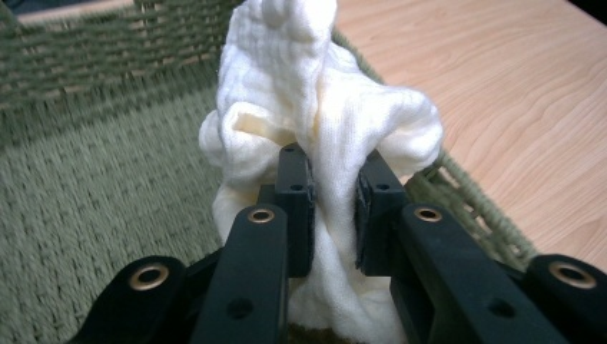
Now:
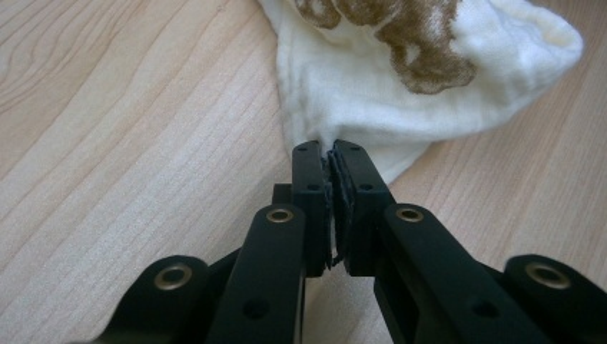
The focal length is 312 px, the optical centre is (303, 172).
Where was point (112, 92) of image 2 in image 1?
[460, 158]
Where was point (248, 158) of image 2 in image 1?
[513, 202]
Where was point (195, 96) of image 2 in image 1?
[491, 171]
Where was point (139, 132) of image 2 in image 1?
[472, 177]
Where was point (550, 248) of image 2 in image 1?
out of view
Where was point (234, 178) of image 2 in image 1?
[508, 207]
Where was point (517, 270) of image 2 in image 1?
on the gripper
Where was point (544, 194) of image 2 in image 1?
out of view
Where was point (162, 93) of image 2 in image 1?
[478, 165]
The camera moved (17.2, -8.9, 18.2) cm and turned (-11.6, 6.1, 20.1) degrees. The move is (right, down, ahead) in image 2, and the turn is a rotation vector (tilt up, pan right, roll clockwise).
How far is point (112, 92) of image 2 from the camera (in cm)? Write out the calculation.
Match in image 1: (460, 158)
Lens distortion: small
Without the rotation = (460, 158) rotated by (11.6, -6.1, -20.1) degrees = (402, 48)
Disparity in x = 402 - 112 = 290 px
Pixels from centre = 402 - 303 = 99 px
Depth = (focal length * move right - pixels from centre * move ahead) / disparity = (312 * 17.2 - 99 * 18.2) / 290 = (5366.4 - 1801.8) / 290 = 3564.6 / 290 = 12.3 cm
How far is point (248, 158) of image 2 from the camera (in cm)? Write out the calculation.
Match in image 1: (513, 202)
Lens distortion: small
Without the rotation = (513, 202) rotated by (11.6, -6.1, -20.1) degrees = (459, 74)
Disparity in x = 459 - 248 = 211 px
Pixels from centre = 459 - 303 = 156 px
Depth = (focal length * move right - pixels from centre * move ahead) / disparity = (312 * 17.2 - 156 * 18.2) / 211 = (5366.4 - 2839.2) / 211 = 2527.2 / 211 = 12.0 cm
